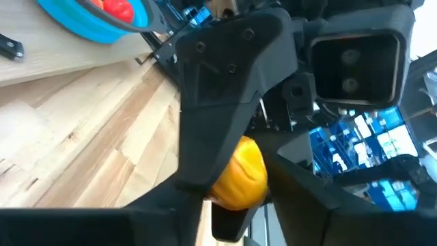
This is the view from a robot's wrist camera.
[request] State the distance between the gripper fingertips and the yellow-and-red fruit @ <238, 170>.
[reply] Estimated at 2.1 centimeters.
